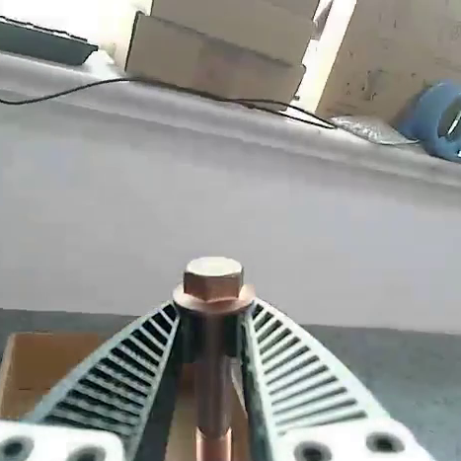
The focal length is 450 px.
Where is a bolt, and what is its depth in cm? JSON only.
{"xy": [214, 278], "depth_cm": 11.3}
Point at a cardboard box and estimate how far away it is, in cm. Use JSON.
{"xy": [161, 49], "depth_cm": 37.9}
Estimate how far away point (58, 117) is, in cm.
39.4
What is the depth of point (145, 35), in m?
0.370
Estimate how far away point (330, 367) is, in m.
0.091
